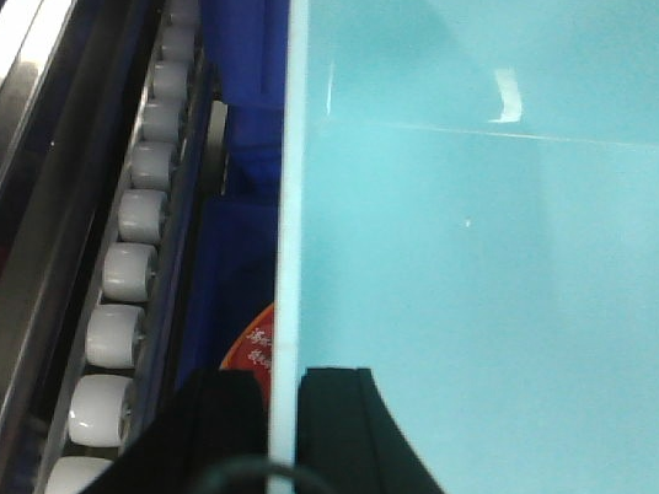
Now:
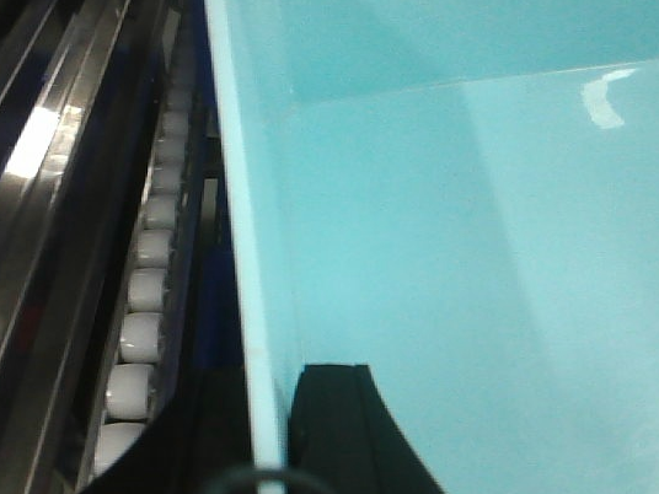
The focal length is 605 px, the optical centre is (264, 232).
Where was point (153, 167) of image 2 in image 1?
[141, 101]
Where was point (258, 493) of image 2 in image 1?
moved
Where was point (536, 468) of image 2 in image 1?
out of view
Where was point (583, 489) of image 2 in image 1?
out of view
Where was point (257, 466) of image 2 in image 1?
moved
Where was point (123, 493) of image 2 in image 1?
on the gripper
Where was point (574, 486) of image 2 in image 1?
out of view
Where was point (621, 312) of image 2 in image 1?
out of view
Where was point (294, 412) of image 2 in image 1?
on the gripper
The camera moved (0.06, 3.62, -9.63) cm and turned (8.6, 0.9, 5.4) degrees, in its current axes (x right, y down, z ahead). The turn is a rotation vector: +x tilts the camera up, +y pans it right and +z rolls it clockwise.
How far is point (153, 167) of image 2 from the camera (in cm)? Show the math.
Match in image 1: (141, 101)
Lens distortion: small
With the camera's turn undone = (141, 101) rotated by (-8.6, -0.9, -5.4) degrees = (126, 206)
Parallax in y = 206 - 167 = 39 px
Pixels from centre = 206 - 232 = -26 px
Depth = (focal length · move down - pixels from centre · move ahead) / parallax = (605 · 3.62 - (-26) · (-9.63)) / 39 = (2190.1 - 250.38) / 39 = 1939.72 / 39 = 49.7 cm
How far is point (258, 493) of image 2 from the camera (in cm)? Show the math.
Match in image 1: it moved, so can't triangulate
Estimated depth ≈ 8.0 cm
